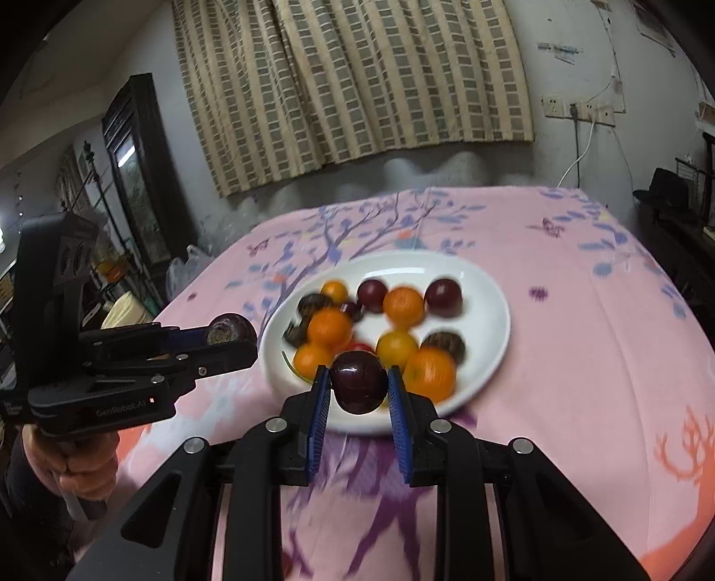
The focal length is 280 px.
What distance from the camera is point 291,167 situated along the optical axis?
0.96 metres

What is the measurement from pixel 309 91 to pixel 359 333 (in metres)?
0.90

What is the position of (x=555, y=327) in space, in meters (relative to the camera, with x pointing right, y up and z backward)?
(0.198, -0.023, -0.226)

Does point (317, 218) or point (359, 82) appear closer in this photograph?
point (317, 218)

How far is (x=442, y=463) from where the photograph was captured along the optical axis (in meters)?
0.06

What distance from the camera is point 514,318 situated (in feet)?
0.84

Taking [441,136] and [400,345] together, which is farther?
[441,136]

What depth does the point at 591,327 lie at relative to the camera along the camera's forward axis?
0.20 metres

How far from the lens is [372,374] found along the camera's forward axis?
11.4 centimetres

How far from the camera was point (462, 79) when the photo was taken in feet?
1.95

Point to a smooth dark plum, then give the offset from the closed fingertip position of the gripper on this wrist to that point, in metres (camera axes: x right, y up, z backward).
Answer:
(359, 388), offset (-0.001, 0.002, 0.018)

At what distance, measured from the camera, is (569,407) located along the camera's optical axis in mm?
161

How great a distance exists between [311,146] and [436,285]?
83.5cm

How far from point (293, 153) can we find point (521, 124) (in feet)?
2.70

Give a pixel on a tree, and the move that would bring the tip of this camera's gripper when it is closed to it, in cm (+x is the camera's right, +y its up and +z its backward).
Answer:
(347,232), offset (-2.4, 17.8, -40.2)

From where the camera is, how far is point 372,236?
1.613 feet

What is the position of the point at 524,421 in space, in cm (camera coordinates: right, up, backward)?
(12.7, -9.0, -17.0)

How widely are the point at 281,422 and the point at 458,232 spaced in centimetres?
43.7
